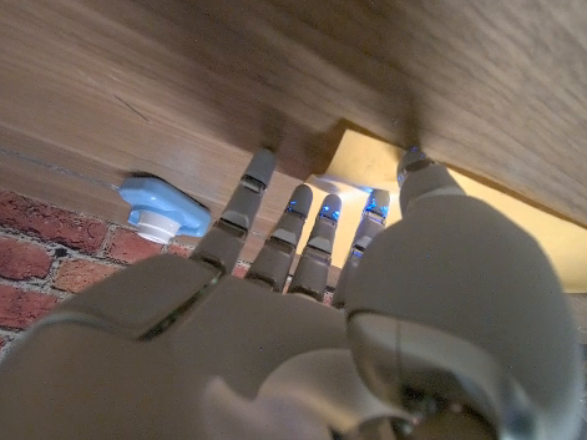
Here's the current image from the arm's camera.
Prompt: Please verify whether the lens is less than 20 cm from the point at x=339, y=125.
A) No
B) Yes
Response: B

Prompt: 7 cm: is the point at x=391, y=92 farther than that from the camera?
A) Yes
B) No
Response: A

Prompt: What is the depth value of the point at x=229, y=151?
A) 12.4 cm
B) 21.8 cm
Response: B

Prompt: does the camera sit more than 30 cm from the point at x=418, y=114
A) Yes
B) No
Response: B

Prompt: How far does the camera sit from the point at x=96, y=26?
A) 9.0 cm
B) 14.8 cm
Response: B

Prompt: Report the depth value at the point at x=565, y=173.
A) 34.1 cm
B) 21.6 cm
C) 13.7 cm
D) 8.7 cm
Response: C

Prompt: Estimate depth: the point at x=292, y=171.
A) 11.7 cm
B) 21.6 cm
C) 3.4 cm
D) 6.3 cm
Response: B

